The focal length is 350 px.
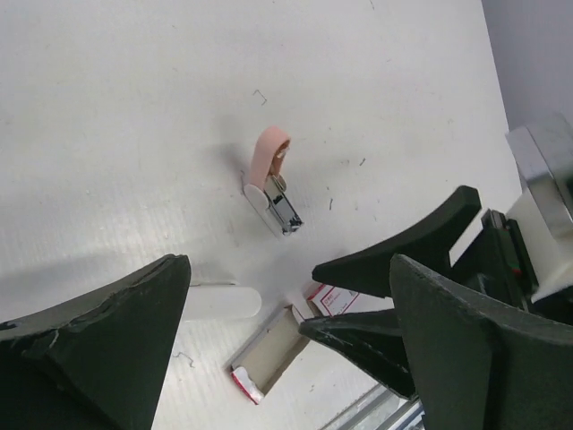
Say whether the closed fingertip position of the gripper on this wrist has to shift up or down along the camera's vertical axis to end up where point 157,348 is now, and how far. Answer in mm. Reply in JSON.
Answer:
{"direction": "down", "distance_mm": 26}

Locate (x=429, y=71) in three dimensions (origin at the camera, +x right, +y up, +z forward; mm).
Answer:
(193, 200, 473)

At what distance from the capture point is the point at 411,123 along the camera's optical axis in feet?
1.44

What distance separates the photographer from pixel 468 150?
51.0cm

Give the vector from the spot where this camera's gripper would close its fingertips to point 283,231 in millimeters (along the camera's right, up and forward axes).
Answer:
(-3, 7, 161)

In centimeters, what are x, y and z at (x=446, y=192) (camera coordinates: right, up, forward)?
(21.3, 3.5, 46.8)

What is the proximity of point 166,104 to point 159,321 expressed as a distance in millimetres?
201

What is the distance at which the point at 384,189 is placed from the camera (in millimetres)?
401

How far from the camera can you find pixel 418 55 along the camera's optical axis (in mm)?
463

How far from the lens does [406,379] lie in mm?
213

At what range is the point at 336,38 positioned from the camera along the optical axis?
1.245 ft

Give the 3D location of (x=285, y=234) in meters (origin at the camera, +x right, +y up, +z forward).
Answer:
(-0.002, -0.014, 0.312)

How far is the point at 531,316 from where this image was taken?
0.08 meters

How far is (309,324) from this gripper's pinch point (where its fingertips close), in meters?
0.09

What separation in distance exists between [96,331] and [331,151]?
0.31m

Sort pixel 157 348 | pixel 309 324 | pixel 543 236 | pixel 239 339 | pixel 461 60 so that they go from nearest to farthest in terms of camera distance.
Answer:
pixel 157 348 → pixel 543 236 → pixel 309 324 → pixel 239 339 → pixel 461 60

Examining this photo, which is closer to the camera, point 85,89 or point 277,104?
point 85,89

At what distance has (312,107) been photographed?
35.3 cm

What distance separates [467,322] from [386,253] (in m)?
0.15

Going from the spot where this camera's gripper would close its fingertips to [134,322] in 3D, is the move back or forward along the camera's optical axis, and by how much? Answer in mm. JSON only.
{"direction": "back", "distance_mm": 49}

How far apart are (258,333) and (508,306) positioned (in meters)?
0.23

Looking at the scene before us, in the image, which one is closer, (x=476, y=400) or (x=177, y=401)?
(x=476, y=400)

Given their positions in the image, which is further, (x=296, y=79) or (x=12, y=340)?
(x=296, y=79)

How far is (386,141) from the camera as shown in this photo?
0.41 m

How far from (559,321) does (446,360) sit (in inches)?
5.13

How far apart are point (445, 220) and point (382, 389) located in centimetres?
24.9

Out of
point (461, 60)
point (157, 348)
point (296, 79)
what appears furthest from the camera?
point (461, 60)
